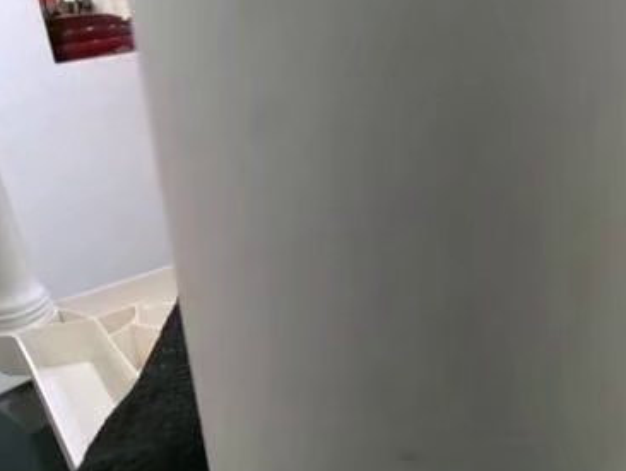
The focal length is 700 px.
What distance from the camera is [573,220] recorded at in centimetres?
5.4

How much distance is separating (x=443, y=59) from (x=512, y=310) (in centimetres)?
2.0

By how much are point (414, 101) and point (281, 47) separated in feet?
0.035

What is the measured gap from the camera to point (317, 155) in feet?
0.174

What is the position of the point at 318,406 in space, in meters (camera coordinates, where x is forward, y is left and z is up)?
(0.055, 0.000, -0.014)

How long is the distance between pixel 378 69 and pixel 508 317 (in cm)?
2.2

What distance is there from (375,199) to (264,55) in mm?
14

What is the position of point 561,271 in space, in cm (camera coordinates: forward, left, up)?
(5.5, -2.0, -0.3)

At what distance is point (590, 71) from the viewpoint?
0.170 feet

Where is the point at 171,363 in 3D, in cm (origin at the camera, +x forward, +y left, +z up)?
(7.2, 1.5, -1.3)

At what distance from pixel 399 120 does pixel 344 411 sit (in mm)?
23

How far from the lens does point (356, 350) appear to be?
0.055 m

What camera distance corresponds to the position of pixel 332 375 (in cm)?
5.5

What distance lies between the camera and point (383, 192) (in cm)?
5.3

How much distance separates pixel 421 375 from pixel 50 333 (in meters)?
0.500

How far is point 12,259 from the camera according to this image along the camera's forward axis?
516 millimetres

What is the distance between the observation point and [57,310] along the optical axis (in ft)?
1.753

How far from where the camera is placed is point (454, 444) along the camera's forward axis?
54mm
